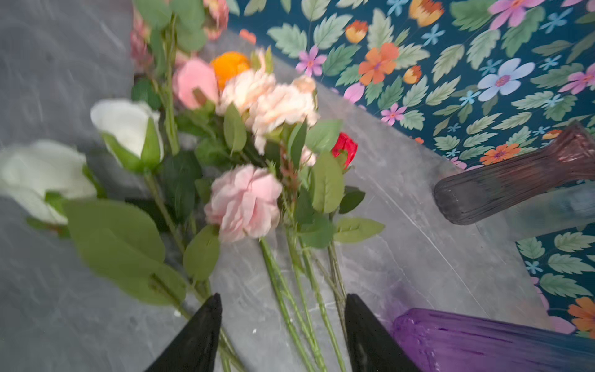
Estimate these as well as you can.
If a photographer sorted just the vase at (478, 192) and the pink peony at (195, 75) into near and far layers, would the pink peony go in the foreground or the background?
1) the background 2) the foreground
2

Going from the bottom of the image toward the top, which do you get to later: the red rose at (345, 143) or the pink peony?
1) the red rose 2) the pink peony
2

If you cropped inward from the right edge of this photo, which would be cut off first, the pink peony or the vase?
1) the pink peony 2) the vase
2

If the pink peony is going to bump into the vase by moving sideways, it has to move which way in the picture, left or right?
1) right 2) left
1

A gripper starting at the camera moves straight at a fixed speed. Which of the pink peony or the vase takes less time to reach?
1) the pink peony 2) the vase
1

